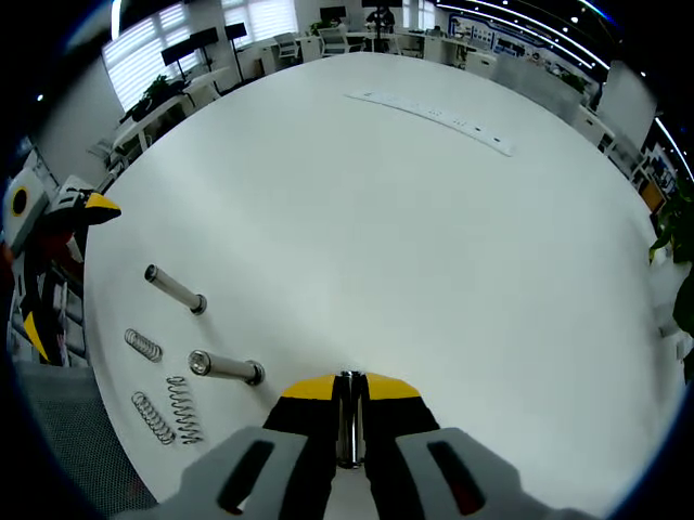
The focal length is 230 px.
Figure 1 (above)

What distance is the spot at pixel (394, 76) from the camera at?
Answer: about 16.1 inches
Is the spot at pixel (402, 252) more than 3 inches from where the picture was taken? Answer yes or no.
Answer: yes
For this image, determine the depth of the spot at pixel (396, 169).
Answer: about 8.5 inches
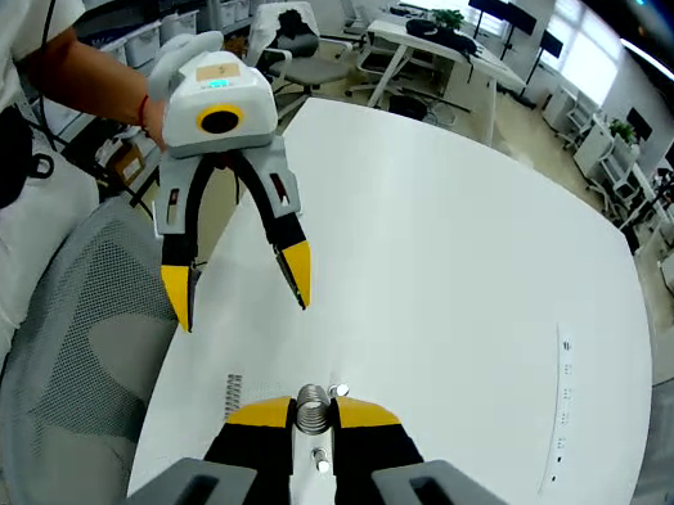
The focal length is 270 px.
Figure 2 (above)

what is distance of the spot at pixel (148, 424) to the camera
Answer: about 8.5 inches
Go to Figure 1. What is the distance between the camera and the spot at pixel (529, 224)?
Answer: about 6.9 inches
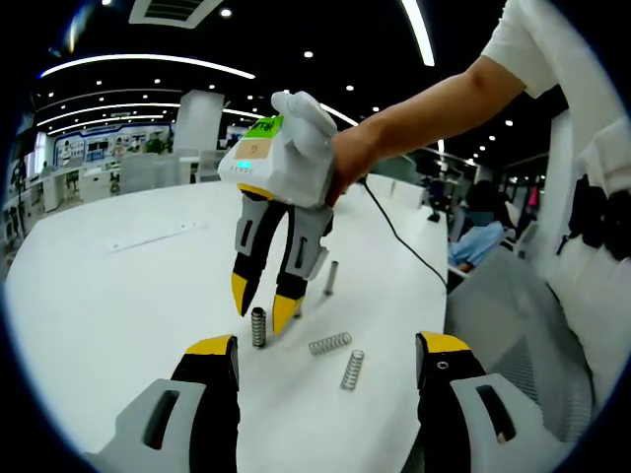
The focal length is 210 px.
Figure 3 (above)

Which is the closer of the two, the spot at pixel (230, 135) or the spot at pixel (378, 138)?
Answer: the spot at pixel (378, 138)
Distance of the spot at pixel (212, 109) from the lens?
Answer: about 170.2 inches
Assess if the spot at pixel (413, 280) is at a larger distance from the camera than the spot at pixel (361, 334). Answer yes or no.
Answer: yes
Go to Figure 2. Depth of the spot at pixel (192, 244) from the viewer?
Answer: about 6.7 inches
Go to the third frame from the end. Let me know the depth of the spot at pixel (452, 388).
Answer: about 4.7 inches
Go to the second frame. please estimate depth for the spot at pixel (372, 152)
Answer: about 19.9 inches
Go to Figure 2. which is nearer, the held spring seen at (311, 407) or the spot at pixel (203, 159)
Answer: the held spring seen at (311, 407)
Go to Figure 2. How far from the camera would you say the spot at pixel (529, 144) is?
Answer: about 90.6 inches
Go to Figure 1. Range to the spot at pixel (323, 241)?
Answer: about 7.0 inches
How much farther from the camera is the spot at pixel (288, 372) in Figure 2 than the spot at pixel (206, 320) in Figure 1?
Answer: 5.2 inches
